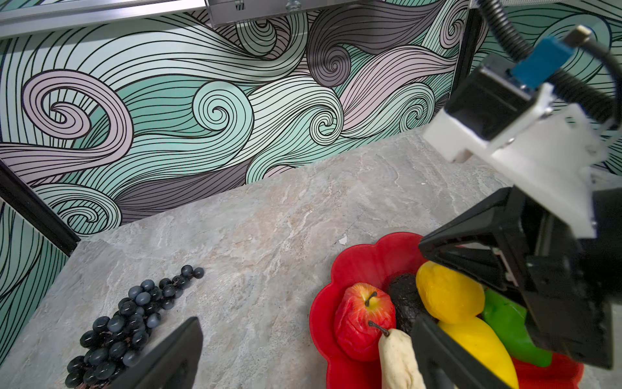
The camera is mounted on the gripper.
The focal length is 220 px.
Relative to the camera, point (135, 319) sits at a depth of 29.3 cm.
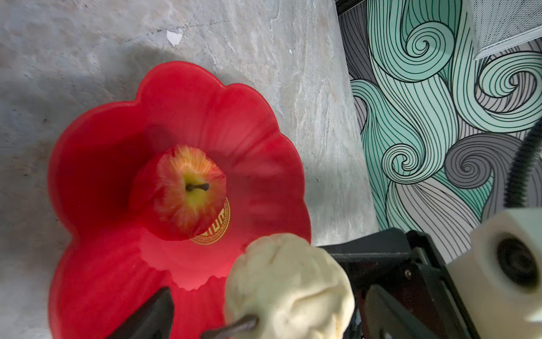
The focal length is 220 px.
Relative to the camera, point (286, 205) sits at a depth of 29.3 cm.
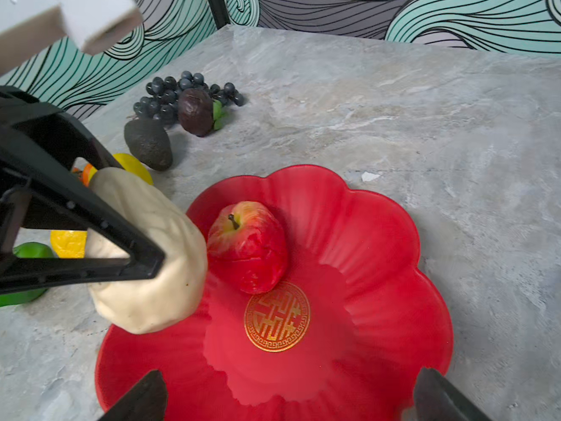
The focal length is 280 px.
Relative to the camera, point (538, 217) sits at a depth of 25.7 cm.
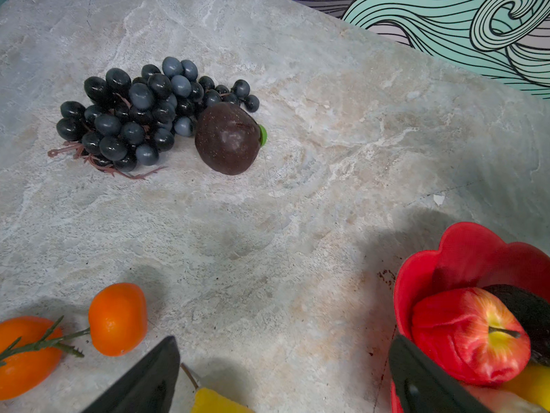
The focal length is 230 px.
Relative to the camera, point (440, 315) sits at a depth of 17.9 cm.
